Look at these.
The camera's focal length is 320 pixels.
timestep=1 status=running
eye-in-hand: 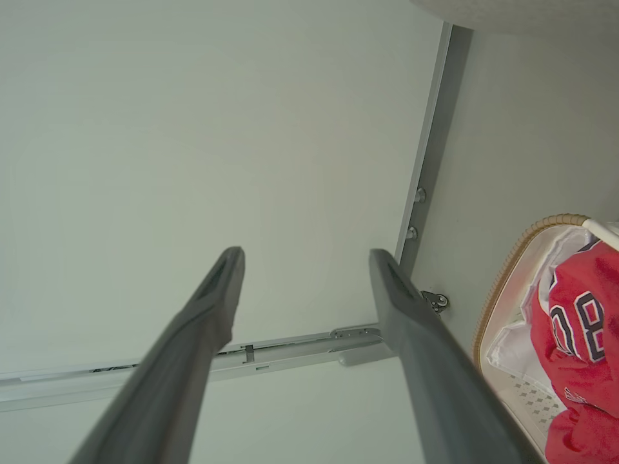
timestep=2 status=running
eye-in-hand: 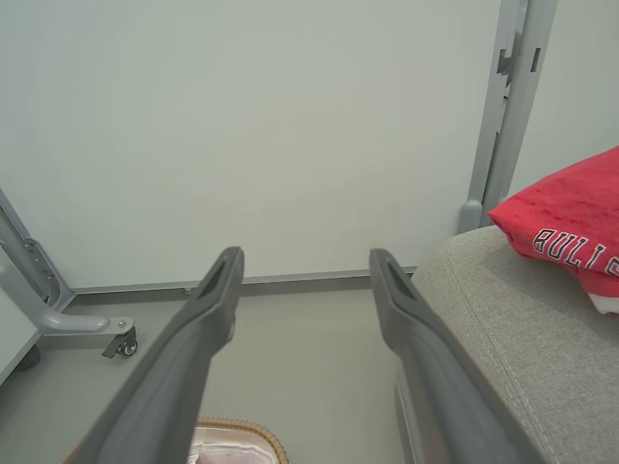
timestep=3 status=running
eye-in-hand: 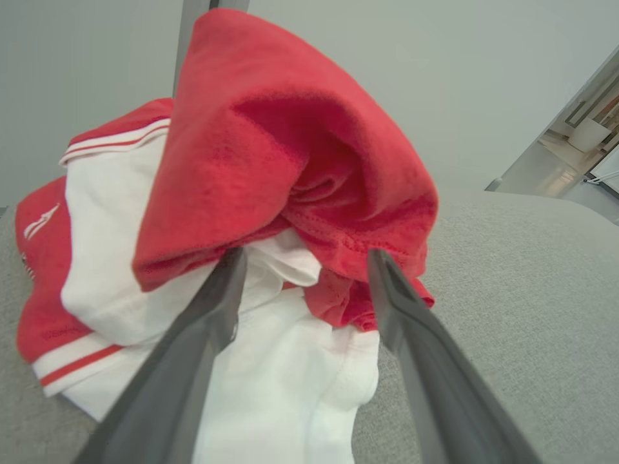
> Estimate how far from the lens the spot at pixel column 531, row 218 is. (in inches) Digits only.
16.5
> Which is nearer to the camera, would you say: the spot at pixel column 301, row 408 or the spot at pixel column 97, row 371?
spot at pixel column 97, row 371
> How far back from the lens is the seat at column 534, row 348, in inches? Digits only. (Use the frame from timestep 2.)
9.5
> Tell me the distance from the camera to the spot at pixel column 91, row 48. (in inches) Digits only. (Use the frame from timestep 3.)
14.7
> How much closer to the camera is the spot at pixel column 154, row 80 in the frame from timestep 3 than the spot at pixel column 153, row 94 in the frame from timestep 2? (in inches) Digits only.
3.5
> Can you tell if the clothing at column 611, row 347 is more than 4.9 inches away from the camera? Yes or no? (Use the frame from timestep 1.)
Yes
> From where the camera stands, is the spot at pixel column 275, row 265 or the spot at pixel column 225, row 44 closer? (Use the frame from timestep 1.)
spot at pixel column 225, row 44
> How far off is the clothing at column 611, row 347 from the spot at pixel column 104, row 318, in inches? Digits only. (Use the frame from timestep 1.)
34.7
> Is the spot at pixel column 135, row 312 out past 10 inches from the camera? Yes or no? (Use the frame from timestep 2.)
Yes
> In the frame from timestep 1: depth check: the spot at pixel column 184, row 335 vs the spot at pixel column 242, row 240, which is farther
spot at pixel column 242, row 240
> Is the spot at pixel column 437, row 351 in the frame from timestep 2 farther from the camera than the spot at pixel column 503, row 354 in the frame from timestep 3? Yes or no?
No
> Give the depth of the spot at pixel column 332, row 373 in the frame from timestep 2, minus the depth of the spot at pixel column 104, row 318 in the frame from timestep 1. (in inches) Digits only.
-5.0
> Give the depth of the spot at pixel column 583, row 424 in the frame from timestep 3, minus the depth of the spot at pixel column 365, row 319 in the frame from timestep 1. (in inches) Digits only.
-29.4
